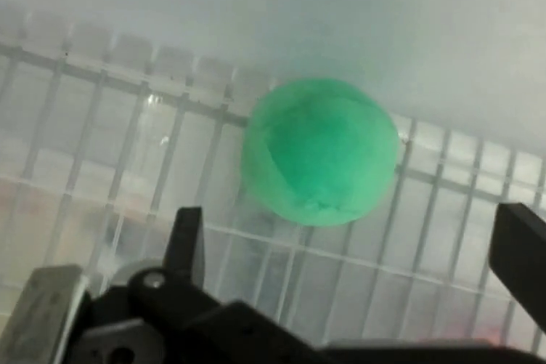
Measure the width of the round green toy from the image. 6.2 centimeters
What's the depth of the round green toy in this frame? 20.0 centimeters
